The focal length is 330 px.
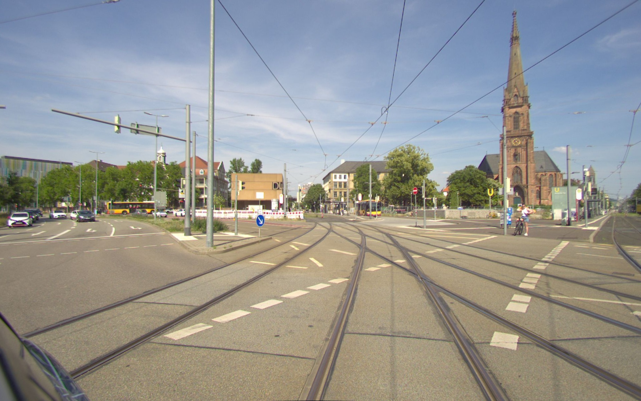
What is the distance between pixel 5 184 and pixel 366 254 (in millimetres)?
44540

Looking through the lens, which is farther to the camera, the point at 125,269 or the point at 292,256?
the point at 292,256

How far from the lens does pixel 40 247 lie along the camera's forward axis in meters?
16.2

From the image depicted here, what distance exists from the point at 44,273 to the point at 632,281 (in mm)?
14569

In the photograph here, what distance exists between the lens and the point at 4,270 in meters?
9.91

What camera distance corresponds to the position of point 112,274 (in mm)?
8789

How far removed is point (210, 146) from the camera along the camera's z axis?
1221 cm

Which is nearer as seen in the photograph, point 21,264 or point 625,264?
point 625,264

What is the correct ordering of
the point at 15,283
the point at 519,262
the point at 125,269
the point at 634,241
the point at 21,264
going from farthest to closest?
the point at 634,241 > the point at 21,264 > the point at 519,262 > the point at 125,269 > the point at 15,283

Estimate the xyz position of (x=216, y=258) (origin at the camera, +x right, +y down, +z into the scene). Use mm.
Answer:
(-3277, 1886, 11006)

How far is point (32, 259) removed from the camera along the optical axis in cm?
1219

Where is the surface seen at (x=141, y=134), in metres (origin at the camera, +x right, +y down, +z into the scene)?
(-9.19, -3.31, 17.61)

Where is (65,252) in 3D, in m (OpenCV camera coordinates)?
(-10.67, 2.18, 14.23)

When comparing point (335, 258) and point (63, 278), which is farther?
point (335, 258)

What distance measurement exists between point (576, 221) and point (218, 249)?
136 ft

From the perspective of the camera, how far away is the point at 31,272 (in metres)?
9.35

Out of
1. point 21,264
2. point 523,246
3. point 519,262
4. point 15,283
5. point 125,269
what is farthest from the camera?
point 523,246

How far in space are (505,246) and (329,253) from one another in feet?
26.6

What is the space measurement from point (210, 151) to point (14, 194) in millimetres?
41120

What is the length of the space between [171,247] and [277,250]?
203 inches

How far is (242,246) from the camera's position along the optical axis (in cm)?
1395

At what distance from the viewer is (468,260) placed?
34.5 ft

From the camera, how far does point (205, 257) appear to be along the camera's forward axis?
10.9 meters
